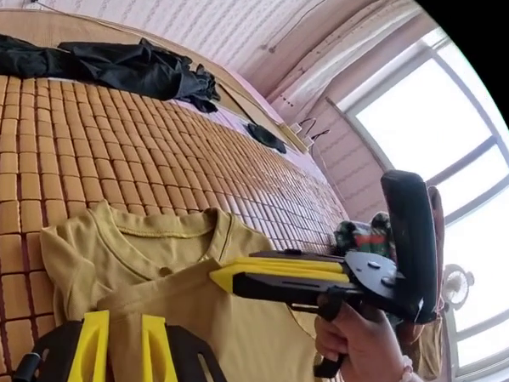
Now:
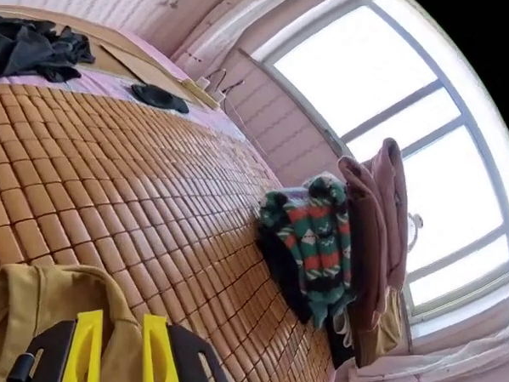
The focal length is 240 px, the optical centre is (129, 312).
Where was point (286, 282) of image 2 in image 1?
hidden
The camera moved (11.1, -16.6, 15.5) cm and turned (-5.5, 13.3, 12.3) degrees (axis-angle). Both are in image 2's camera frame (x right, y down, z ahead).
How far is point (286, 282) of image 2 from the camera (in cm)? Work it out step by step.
Same point in image 1: hidden, so can't triangulate
Depth by eye ≈ 48.3 cm
